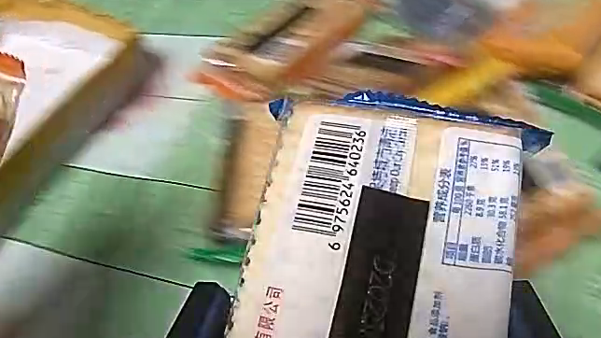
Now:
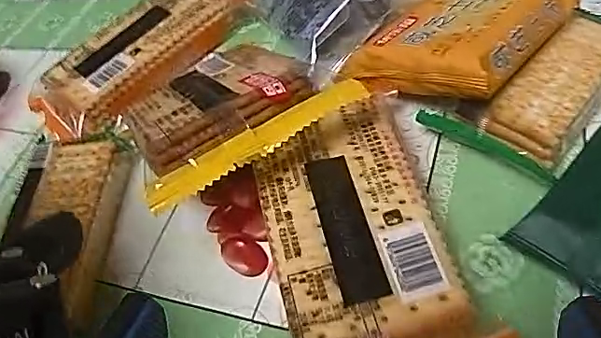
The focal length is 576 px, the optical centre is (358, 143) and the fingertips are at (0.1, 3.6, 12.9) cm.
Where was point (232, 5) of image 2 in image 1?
[366, 6]
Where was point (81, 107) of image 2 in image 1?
[262, 77]
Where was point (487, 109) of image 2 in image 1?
[570, 83]
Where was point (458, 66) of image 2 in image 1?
[556, 52]
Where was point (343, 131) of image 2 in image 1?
[485, 93]
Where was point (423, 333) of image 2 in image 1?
[566, 216]
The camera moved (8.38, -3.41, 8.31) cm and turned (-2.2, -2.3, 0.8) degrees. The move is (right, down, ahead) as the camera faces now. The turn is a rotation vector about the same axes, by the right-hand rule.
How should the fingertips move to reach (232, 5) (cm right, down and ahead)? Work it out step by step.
Match in image 1: (366, 6)
Lens distortion: small
With the camera's turn undone = (366, 6) rotated by (2.2, 2.3, -0.8) degrees = (387, -18)
Disparity in x = 387 - 232 = 155 px
Pixels from centre = 387 - 358 = 29 px
Depth = (focal length * move right - pixels from centre * move ahead) / disparity = (576 * 8.38 - 29 * 8.31) / 155 = (4826.88 - 240.99) / 155 = 4585.89 / 155 = 29.6 cm
Right of the camera ~ -6.7 cm
Down from the camera ~ -7.4 cm
Offset = (right, down, depth) - fingertips = (-6.7, -7.4, 29.6) - (0.1, 3.6, 12.9) = (-6.8, -11.0, 16.7) cm
Between the fingers? no
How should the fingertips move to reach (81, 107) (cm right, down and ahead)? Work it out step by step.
Match in image 1: (262, 77)
Lens distortion: too large to triangulate
Estimated depth ~ 24.1 cm
Right of the camera ~ -12.6 cm
Down from the camera ~ -1.6 cm
Offset = (right, down, depth) - fingertips = (-12.6, -1.6, 24.1) - (0.1, 3.6, 12.9) = (-12.7, -5.2, 11.2) cm
Between the fingers? no
